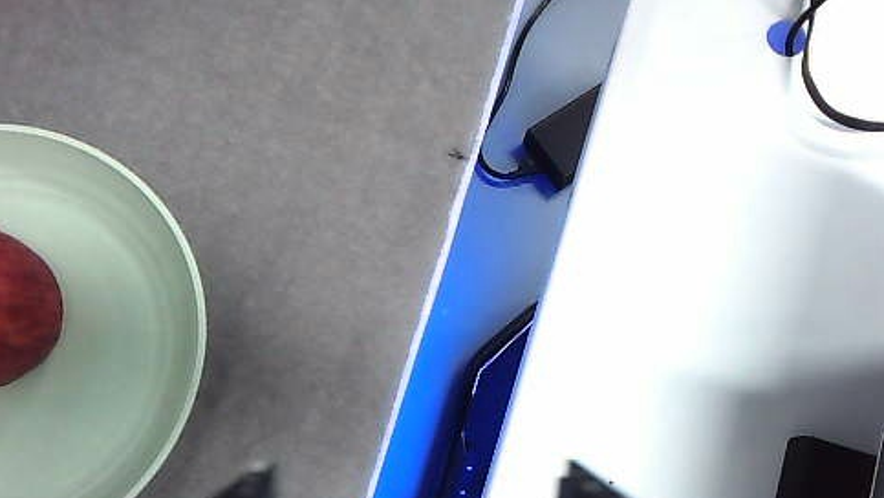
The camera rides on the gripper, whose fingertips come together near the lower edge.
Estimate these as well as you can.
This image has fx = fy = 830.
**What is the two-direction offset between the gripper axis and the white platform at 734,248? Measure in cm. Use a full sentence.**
The sideways and vertical offset from the gripper's axis to the white platform at 734,248 is 15.1 cm to the right and 3.4 cm down.

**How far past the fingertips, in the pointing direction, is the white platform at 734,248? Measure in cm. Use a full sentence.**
The gripper's remaining advance to be level with the white platform at 734,248 is 26.9 cm.

